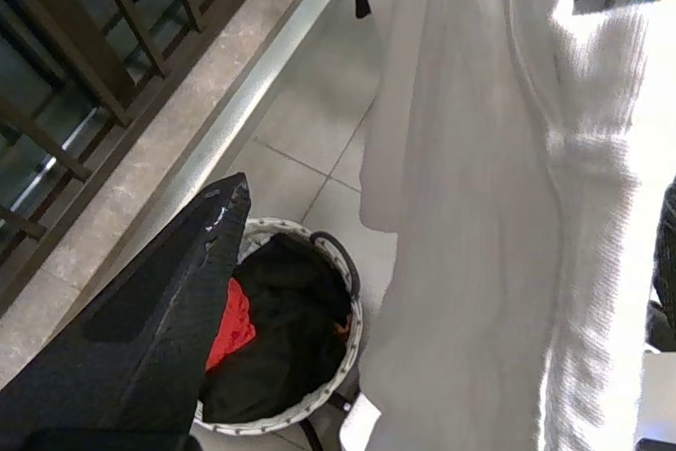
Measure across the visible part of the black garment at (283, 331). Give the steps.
True size ~ 31.1 cm
Edges: (260, 418), (308, 243)
Size in the image = sqrt((308 - 260)**2 + (418 - 243)**2) = 181 px
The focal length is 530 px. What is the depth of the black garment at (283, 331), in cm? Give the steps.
Depth = focal length * true size / size in the image = 530 * 31.1 / 181 = 91.1 cm
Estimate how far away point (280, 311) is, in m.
0.94
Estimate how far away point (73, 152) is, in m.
0.98
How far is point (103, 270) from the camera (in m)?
1.00
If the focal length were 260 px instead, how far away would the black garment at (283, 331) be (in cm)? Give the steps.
Depth = focal length * true size / size in the image = 260 * 31.1 / 181 = 44.7 cm
